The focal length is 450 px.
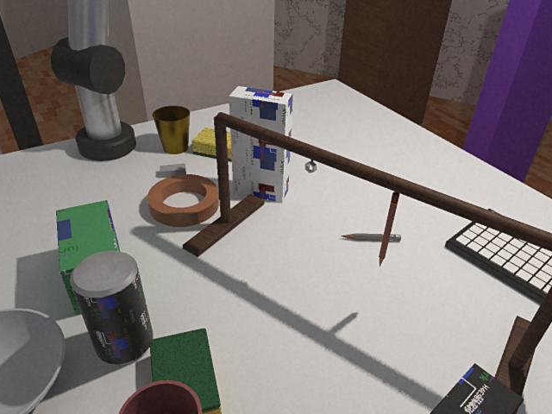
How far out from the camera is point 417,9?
2092 millimetres

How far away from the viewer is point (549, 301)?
0.438 meters

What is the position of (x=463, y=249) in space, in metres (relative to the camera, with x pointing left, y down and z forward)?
(-0.279, 0.063, 0.662)

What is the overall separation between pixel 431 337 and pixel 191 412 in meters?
0.311

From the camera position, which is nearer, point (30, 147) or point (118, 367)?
point (118, 367)

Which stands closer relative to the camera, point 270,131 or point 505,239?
point 270,131

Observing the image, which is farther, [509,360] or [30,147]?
[30,147]

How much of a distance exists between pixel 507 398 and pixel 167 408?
27.5 cm

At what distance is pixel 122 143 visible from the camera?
2.808 feet

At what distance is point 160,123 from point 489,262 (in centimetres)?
60.4

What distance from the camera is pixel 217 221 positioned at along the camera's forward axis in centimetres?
70.6

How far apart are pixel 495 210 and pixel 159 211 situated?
1.840 ft

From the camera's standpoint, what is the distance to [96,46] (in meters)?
0.762

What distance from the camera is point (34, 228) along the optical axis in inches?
27.68

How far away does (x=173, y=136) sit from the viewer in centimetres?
85.5

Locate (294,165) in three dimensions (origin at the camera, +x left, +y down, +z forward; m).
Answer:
(-0.036, -0.081, 0.864)

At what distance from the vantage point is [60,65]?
77.4cm
